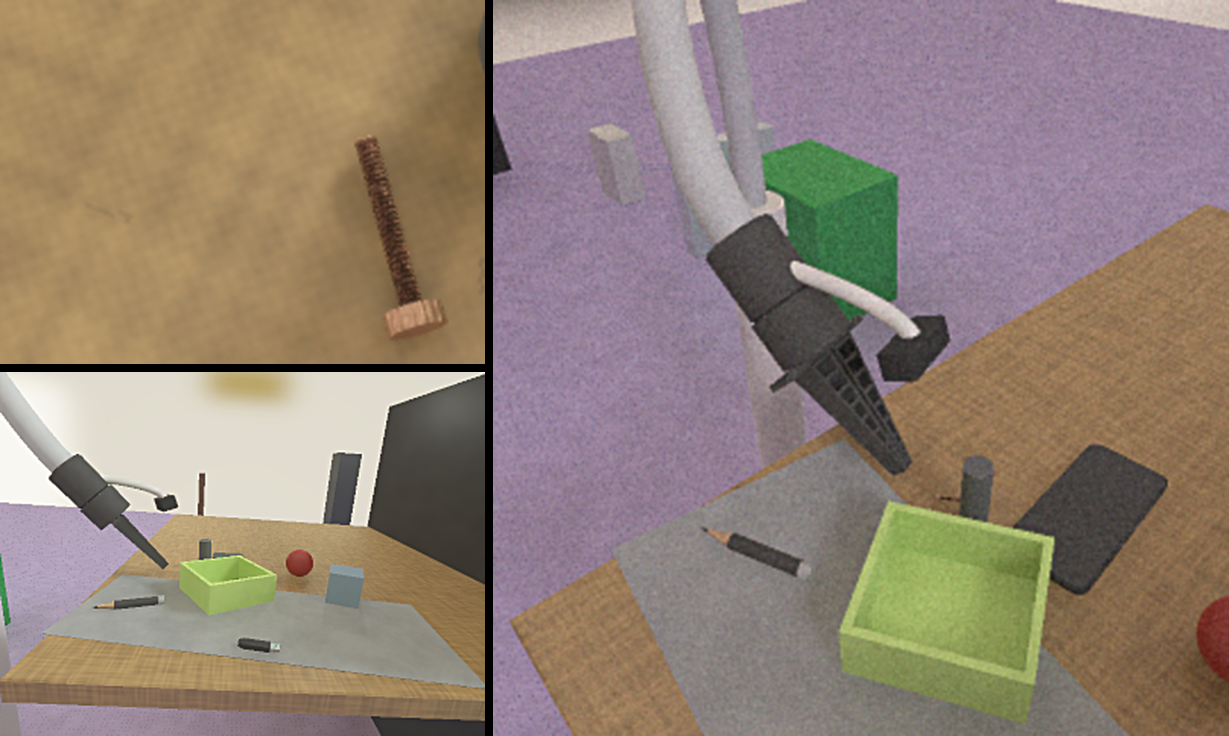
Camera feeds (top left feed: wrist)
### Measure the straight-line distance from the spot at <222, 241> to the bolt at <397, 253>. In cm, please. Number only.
2.1

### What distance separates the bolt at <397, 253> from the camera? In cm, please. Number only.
12.5

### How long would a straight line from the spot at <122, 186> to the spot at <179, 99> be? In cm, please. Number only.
1.3

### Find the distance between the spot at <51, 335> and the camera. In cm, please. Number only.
12.9

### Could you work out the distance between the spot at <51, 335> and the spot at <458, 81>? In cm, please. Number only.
5.9

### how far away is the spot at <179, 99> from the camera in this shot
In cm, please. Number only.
13.8

